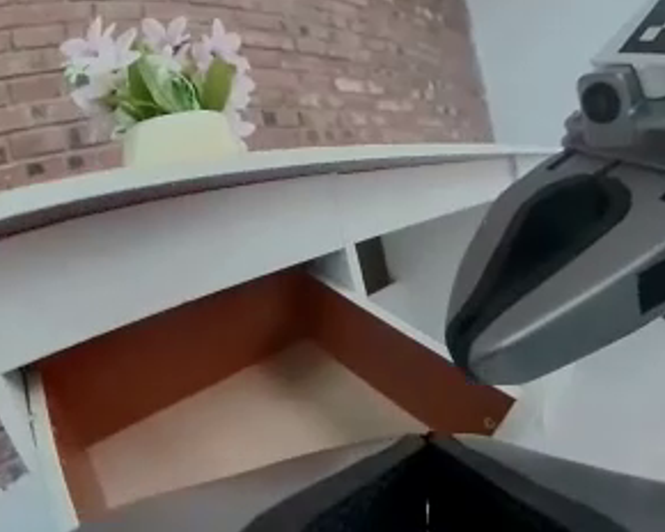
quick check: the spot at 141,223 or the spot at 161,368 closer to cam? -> spot at 141,223
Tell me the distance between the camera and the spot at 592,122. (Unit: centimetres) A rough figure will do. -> 12
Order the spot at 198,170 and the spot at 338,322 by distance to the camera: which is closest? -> spot at 198,170
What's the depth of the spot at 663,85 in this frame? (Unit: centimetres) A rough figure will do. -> 9
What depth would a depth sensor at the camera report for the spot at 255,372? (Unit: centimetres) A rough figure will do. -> 40
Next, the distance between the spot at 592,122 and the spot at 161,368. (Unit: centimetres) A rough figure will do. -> 41
